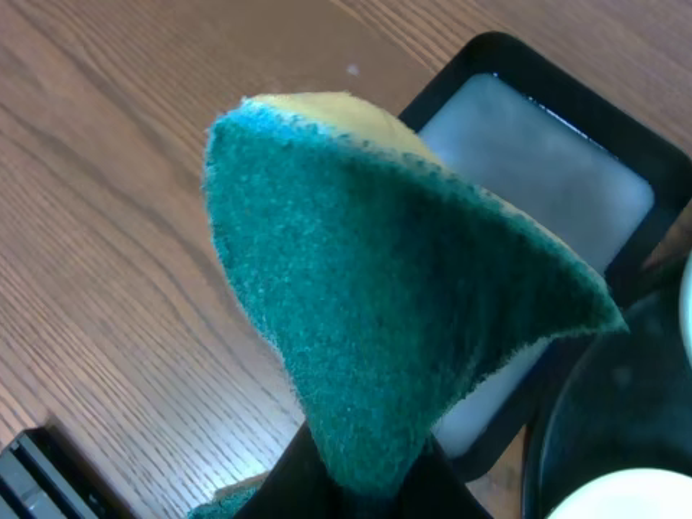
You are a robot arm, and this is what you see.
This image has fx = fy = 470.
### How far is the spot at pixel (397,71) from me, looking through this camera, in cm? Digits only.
38.1

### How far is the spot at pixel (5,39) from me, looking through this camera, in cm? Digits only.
41.1

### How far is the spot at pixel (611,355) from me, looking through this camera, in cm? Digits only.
31.1

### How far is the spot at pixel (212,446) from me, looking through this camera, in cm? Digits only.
31.7

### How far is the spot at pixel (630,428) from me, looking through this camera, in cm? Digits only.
29.9

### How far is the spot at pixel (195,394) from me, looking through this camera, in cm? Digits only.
32.6

